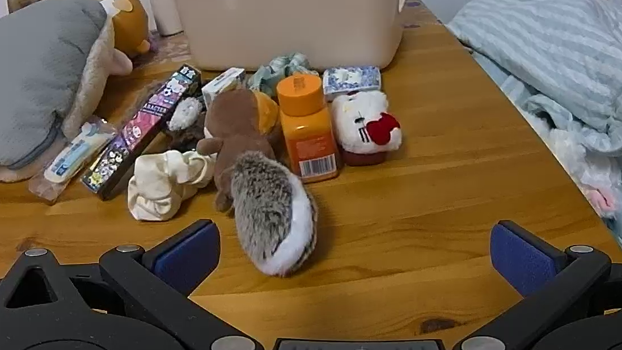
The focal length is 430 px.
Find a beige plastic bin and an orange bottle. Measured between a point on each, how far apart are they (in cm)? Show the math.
Beige plastic bin: pixel (330, 5), depth ≈ 45.5 cm
Orange bottle: pixel (305, 118), depth ≈ 32.9 cm
Difference across the image ≈ 12.7 cm
Depth difference = 45.5 − 32.9 = 12.6 cm
Total distance = √(difference across the image² + depth difference²) = √(12.7² + 12.6²) = 17.9 cm
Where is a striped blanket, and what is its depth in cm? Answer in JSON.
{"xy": [595, 67], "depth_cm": 47.5}
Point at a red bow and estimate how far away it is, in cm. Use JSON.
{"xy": [380, 128], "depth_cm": 34.6}
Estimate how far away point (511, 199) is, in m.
0.32
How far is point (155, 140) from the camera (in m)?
0.42
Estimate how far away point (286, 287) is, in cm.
26.9
